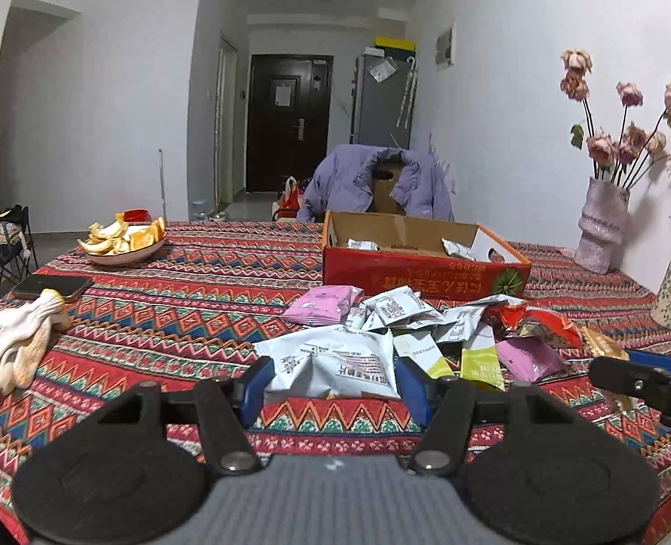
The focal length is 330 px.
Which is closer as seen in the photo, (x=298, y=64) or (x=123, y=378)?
(x=123, y=378)

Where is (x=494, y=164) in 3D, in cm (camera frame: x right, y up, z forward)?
(79.9, 55.0, 148.8)

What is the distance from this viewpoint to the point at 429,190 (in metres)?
1.342

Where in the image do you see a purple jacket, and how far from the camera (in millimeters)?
[348,176], 1343 millimeters

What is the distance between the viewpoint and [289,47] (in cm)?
395.3

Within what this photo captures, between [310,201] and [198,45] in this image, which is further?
[198,45]

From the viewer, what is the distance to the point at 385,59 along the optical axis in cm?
266.0

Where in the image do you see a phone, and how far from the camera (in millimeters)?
[51,283], 415 millimeters

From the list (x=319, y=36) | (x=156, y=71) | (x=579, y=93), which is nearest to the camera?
(x=579, y=93)

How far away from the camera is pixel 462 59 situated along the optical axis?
1717 millimetres

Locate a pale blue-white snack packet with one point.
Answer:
(335, 364)

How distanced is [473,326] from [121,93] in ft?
10.550

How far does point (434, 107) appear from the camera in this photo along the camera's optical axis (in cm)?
232.5

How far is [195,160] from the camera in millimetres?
2757

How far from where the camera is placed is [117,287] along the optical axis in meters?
0.443

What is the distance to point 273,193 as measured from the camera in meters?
4.731

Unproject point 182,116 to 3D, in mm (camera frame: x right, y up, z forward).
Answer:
(-1279, 1317, 2367)

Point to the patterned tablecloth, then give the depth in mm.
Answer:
(184, 297), 438 mm

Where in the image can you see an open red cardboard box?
(425, 271)

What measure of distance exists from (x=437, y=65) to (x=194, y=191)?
7.770 feet

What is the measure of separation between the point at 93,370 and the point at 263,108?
191.22 inches

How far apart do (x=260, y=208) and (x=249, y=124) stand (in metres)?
1.535
